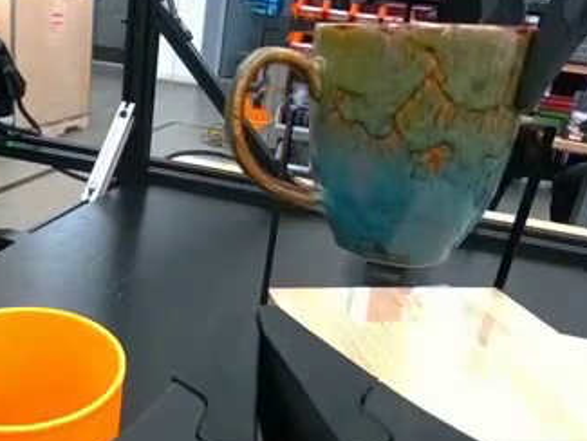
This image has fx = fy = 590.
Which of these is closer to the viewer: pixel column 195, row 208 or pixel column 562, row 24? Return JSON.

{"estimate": "pixel column 562, row 24"}

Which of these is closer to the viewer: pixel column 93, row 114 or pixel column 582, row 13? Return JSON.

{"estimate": "pixel column 582, row 13"}

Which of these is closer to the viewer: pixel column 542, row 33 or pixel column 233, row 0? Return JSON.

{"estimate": "pixel column 542, row 33"}

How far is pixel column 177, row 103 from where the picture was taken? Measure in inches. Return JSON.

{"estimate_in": 128.1}

